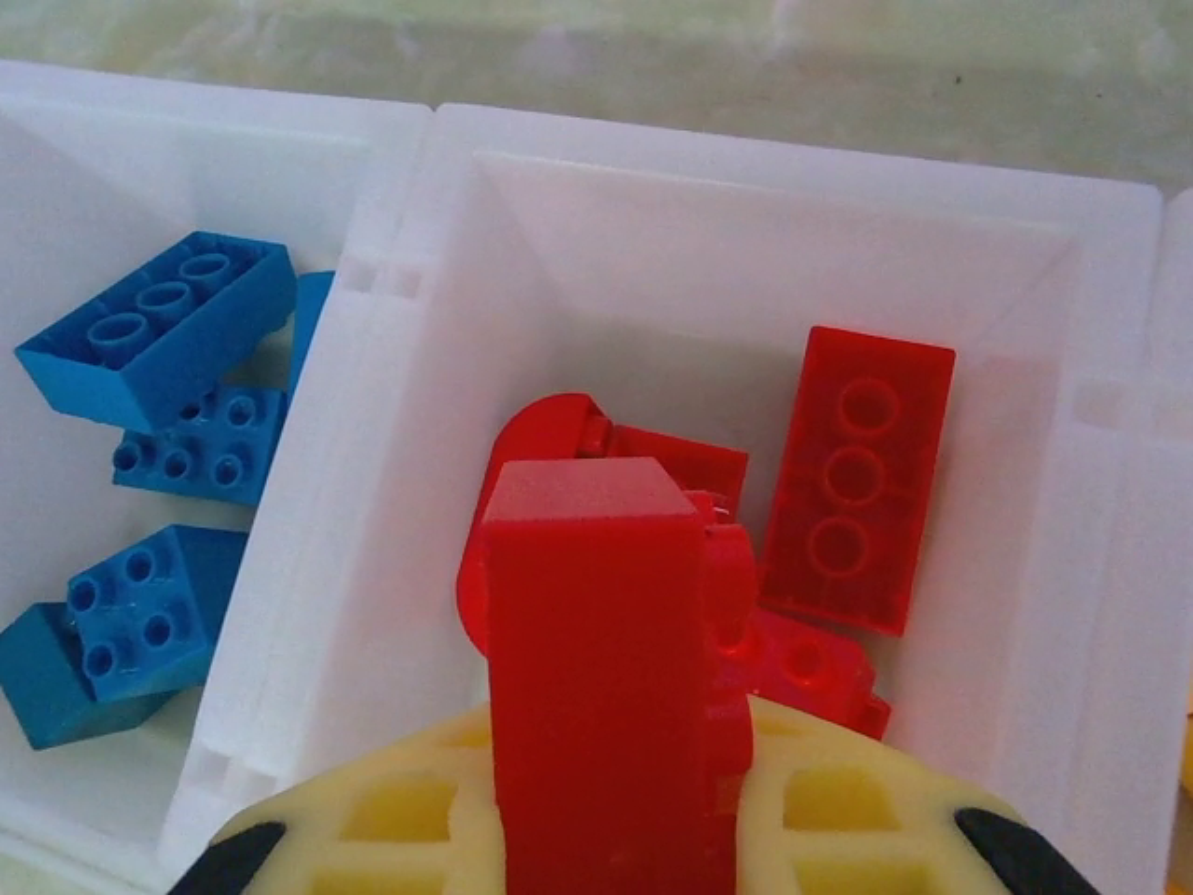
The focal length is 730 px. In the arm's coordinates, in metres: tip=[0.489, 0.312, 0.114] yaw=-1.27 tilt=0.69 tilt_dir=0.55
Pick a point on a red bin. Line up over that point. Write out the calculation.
Red bin: pixel (744, 245)
Where the gripper would land: (615, 733)
Gap right in the picture ~ 0.021 m
Gap up in the picture ~ 0.082 m
Picture right, in the arm's axes = (cos(yaw), sin(yaw)) = (cos(-1.27), sin(-1.27)) = (0.296, -0.955)
Picture up, in the arm's axes = (-sin(yaw), cos(yaw)) = (0.955, 0.296)
Move = gap right * picture right + gap up * picture up = 0.021 * (0.296, -0.955) + 0.082 * (0.955, 0.296) = (0.085, 0.004) m
Goal = tip + move = (0.489, 0.312) + (0.085, 0.004) = (0.574, 0.316) m
Distance to move = sqrt(0.085**2 + 0.004**2) = 0.085 m
Lined up before moving (within 0.02 m)? 0.085 >= 0.02, so no
